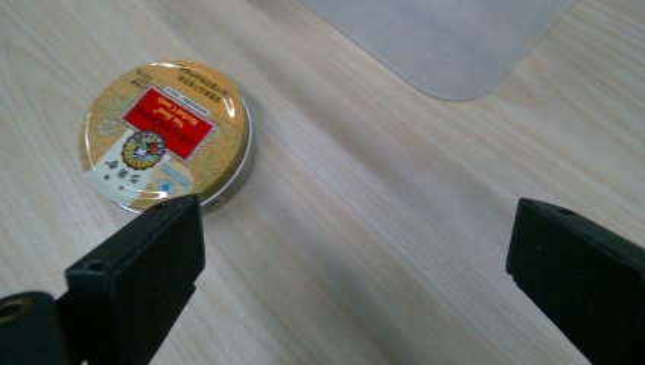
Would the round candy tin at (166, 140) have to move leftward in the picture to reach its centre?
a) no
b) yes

a)

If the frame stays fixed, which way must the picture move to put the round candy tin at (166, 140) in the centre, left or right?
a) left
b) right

b)

